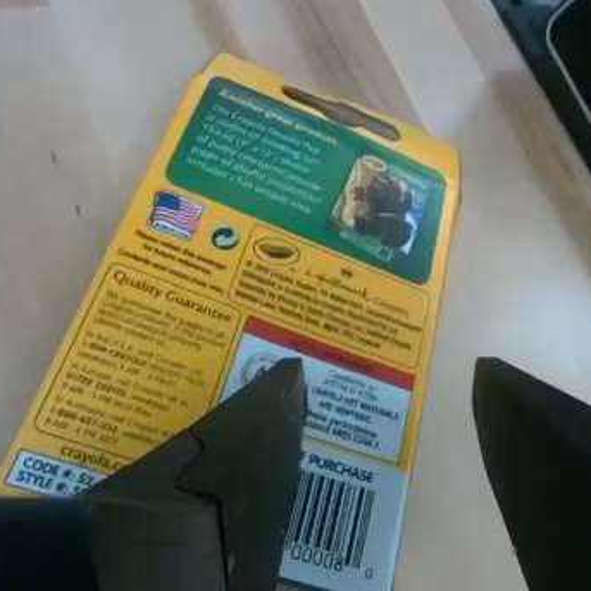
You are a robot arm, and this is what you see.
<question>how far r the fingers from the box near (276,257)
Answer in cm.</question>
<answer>3.4 cm</answer>
